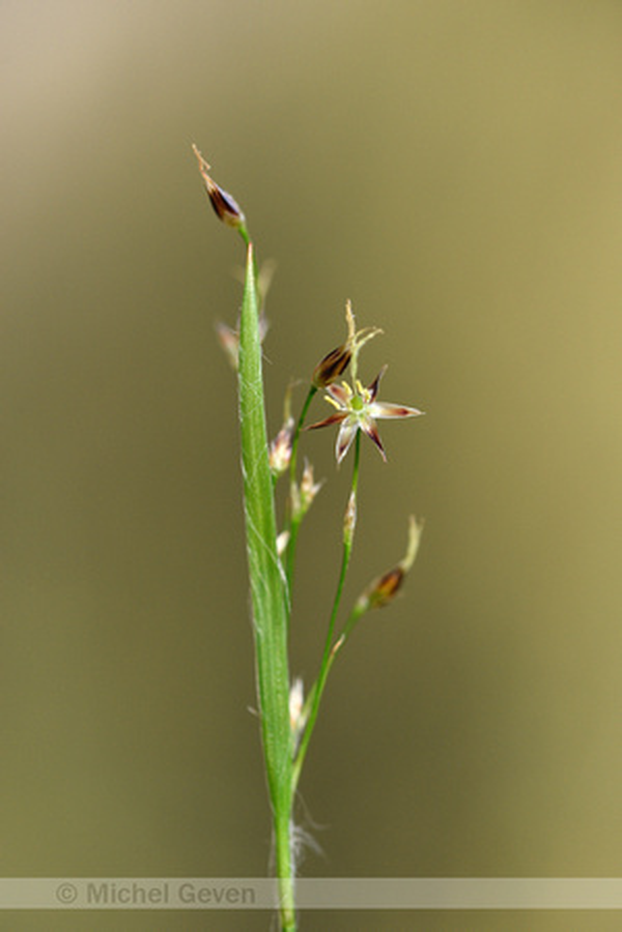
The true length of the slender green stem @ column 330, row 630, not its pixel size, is 2.4cm.
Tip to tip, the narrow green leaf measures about 4.2cm.
